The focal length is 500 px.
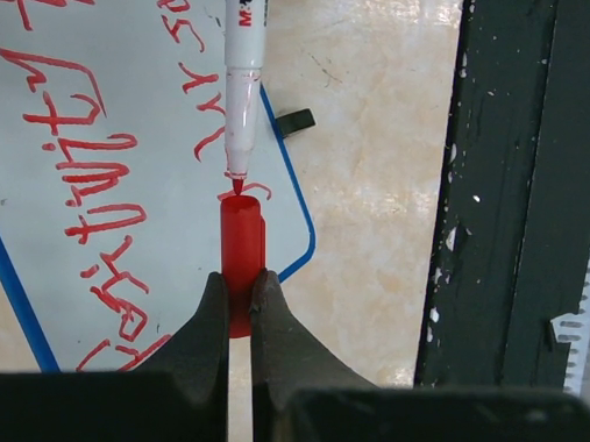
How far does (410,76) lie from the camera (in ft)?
1.247

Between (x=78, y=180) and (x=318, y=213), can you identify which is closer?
(x=78, y=180)

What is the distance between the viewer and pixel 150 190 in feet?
0.823

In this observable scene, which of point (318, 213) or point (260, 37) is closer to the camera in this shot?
point (260, 37)

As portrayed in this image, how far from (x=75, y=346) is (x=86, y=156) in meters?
0.085

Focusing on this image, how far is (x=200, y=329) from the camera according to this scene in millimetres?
96

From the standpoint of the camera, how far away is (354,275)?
1.299 feet

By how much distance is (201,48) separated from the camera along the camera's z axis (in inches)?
11.89

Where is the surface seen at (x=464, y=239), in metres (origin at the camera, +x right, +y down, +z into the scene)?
(0.129, 0.014, 0.400)

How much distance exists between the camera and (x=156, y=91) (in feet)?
0.873

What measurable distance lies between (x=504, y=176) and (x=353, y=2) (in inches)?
6.77

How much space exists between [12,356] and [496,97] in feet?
1.378

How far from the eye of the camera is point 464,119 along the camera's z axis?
1.272ft

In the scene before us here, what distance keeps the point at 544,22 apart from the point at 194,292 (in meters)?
0.320

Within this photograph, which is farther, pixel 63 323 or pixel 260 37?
pixel 63 323

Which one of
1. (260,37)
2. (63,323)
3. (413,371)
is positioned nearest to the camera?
(260,37)

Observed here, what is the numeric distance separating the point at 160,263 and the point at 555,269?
1.024ft

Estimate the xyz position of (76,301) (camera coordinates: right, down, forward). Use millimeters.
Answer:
(-94, 35, 207)

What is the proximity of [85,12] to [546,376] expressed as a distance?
41.8 cm

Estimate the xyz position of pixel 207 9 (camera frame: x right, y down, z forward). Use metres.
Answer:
(-0.056, -0.134, 0.314)

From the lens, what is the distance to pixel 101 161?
0.756 feet

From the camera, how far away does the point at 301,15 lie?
36.5cm

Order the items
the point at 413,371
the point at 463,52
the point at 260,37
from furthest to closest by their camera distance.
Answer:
the point at 413,371 > the point at 463,52 > the point at 260,37
